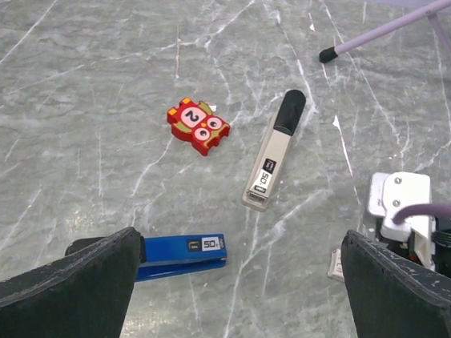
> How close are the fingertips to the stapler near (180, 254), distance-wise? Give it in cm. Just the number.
19.2
